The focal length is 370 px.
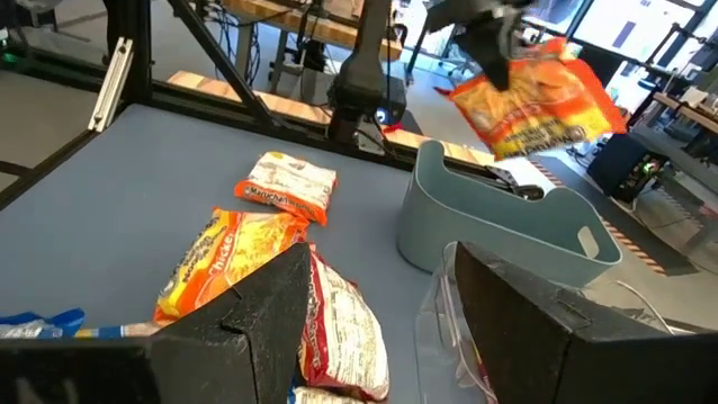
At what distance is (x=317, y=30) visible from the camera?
56.46 inches

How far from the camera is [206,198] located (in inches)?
19.06

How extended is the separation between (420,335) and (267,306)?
0.377 metres

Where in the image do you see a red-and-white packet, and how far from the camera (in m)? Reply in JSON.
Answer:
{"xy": [341, 325], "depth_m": 0.300}

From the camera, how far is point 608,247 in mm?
481

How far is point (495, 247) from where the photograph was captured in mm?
436

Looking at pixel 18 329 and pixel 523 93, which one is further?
pixel 523 93

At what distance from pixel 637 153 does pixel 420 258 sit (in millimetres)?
3656

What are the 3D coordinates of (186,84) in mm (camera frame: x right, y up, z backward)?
(-339, 230, -715)

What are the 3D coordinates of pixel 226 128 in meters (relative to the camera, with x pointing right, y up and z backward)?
(-0.229, 0.127, -0.635)

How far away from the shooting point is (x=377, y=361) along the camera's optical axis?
1.007 feet

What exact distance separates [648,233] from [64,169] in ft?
11.541

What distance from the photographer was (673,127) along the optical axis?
3513 millimetres

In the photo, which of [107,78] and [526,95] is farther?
[107,78]

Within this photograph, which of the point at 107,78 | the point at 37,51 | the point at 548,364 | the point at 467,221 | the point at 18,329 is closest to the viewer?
the point at 548,364

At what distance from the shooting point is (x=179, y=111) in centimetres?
62.7

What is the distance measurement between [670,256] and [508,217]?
9.332 ft

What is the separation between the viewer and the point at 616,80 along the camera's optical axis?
14.217 ft
